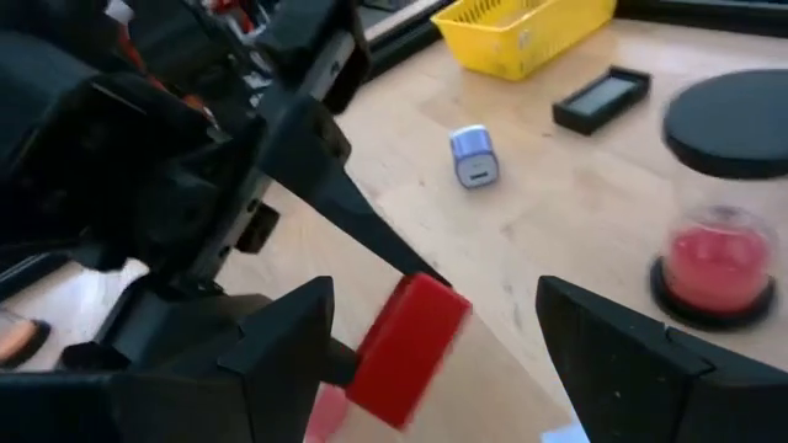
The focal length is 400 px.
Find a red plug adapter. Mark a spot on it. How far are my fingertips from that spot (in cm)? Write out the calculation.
Where the fingertips would meet: at (434, 290), depth ≈ 10.9 cm
Red plug adapter: at (409, 339), depth ≈ 9.5 cm
Ahead = object depth - fingertip depth = 9.5 - 10.9 = -1.4 cm
Right of the fingertips ≈ -0.7 cm
Down from the fingertips ≈ 0.9 cm
Straight-line distance = √(ahead² + right² + down²) = √((-1.4)² + (-0.7)² + 0.9²) = 1.8 cm
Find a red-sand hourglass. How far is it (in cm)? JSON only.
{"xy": [727, 117], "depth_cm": 12.6}
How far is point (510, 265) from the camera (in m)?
0.235
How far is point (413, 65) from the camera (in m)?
0.483
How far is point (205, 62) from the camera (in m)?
0.396
